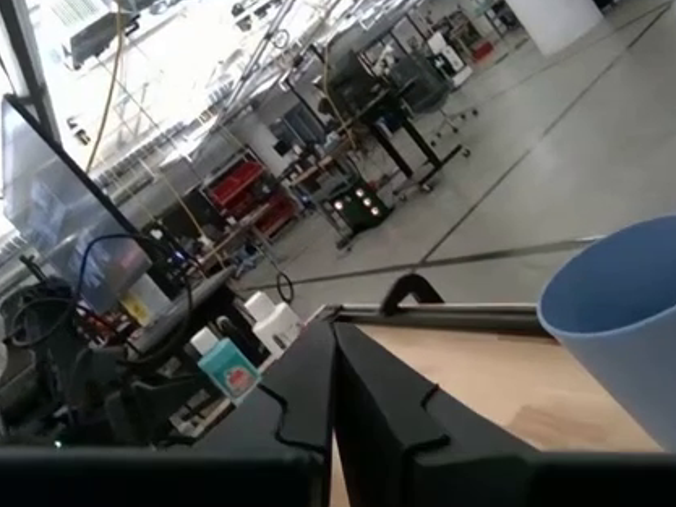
Comparing pixel (430, 25) with pixel (42, 431), the object at greater depth is pixel (430, 25).
The segment joining pixel (42, 431) and pixel (430, 25) has a length of 19 ft.
Comparing how far pixel (461, 221) and pixel (248, 146) are from the camera, the nearer is pixel (461, 221).
Between pixel (571, 110) and pixel (276, 208), the more distant from the lens is pixel (276, 208).
The depth of pixel (299, 177) is 17 ft.
